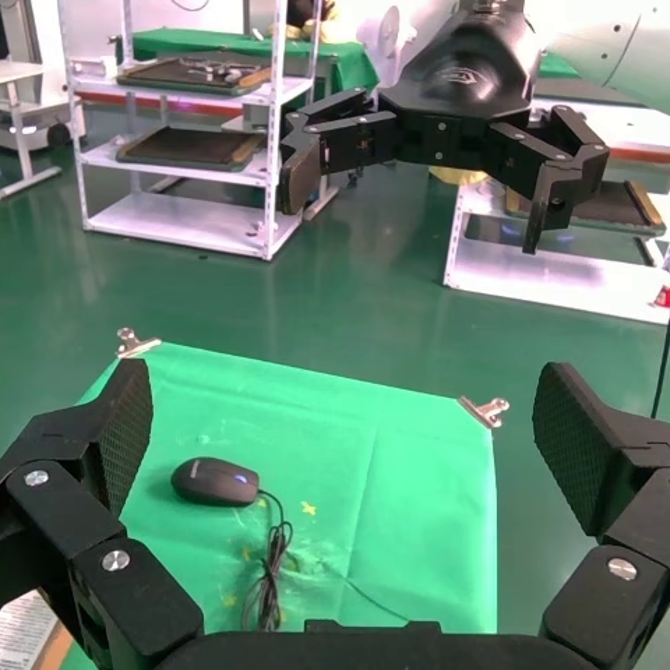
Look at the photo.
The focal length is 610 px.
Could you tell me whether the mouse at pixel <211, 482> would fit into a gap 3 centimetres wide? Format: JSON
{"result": false}
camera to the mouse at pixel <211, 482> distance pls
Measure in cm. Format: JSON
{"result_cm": 78.6}
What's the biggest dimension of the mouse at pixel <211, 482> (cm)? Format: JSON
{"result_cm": 11.3}
